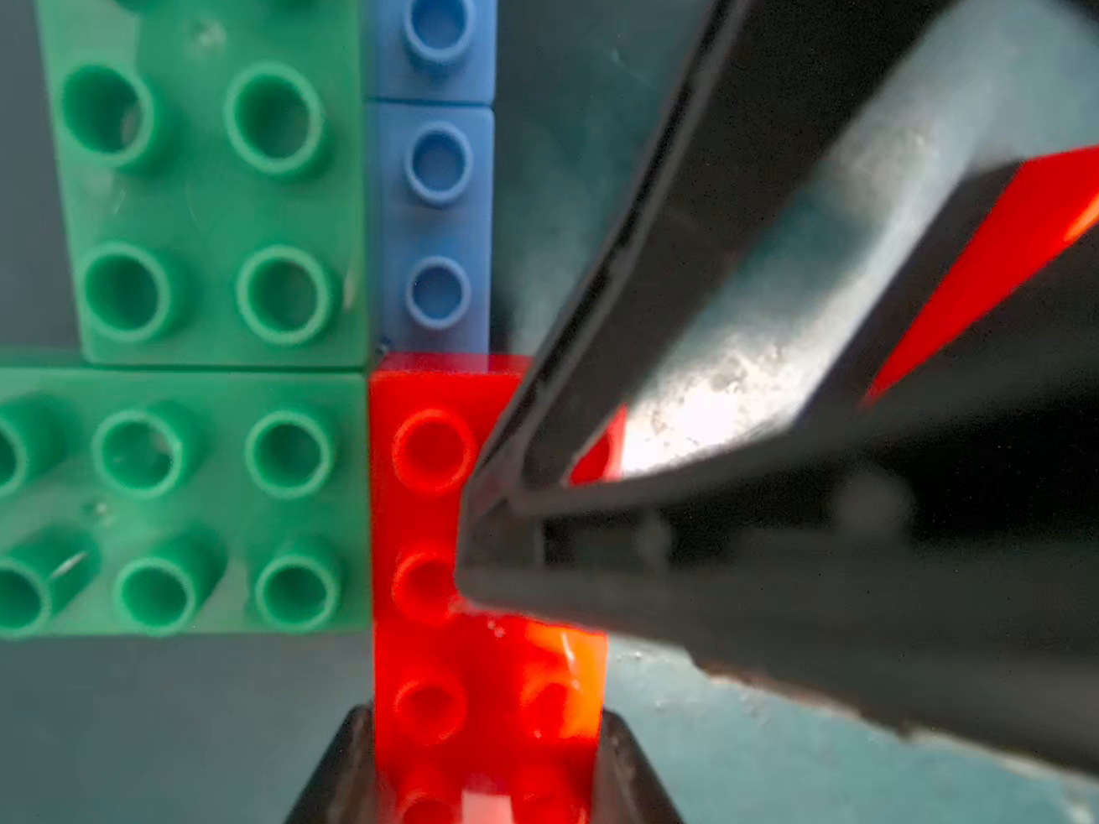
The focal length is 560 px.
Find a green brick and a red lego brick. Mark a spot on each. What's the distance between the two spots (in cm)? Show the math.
Green brick: at (45, 496), depth ~ 6.9 cm
Red lego brick: at (487, 685), depth ~ 7.8 cm
Gap in the image plane ~ 6.0 cm
Depth gap = 7.8 - 6.9 = 0.9 cm
Distance = sqrt(gap in the image plane**2 + depth gap**2) = sqrt(6.0**2 + 0.9**2) = 6.1 cm
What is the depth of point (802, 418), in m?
0.111
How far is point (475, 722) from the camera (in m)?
0.080
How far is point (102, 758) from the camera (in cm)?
11.1
